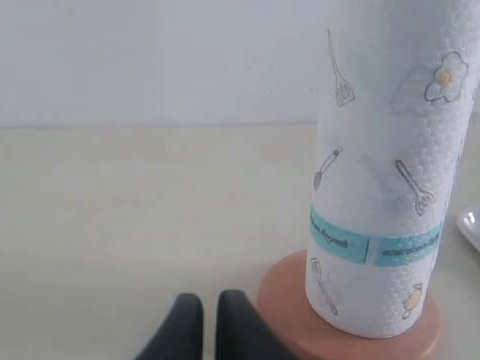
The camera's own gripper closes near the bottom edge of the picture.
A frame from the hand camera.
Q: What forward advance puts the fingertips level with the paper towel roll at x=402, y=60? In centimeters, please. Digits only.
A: 11.7
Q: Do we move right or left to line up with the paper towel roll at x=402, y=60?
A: right
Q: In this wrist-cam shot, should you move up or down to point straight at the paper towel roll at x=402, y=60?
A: up
